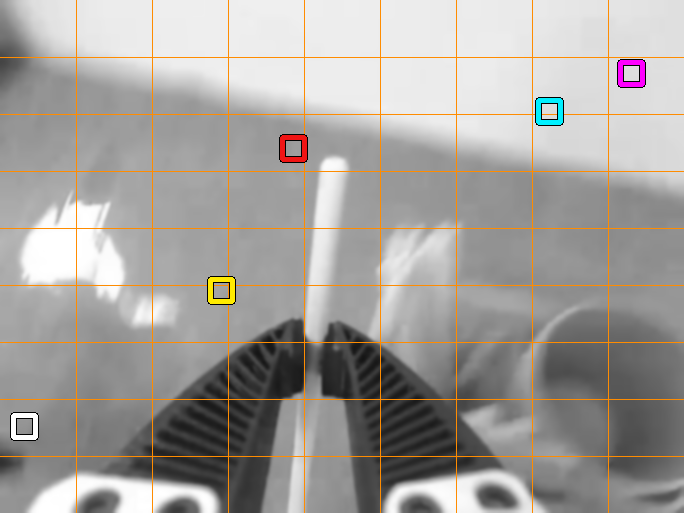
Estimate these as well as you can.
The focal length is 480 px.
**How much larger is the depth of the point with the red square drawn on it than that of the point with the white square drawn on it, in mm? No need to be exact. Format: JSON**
{"value_mm": 127}

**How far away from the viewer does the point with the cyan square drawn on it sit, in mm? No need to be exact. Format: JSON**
{"value_mm": 464}

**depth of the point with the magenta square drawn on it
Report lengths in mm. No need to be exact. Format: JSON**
{"value_mm": 414}

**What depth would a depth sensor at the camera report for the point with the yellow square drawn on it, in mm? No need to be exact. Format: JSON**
{"value_mm": 412}

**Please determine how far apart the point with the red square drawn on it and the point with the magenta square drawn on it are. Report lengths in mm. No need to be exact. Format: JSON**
{"value_mm": 310}

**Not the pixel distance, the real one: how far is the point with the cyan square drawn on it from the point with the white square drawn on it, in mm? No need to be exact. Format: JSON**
{"value_mm": 519}

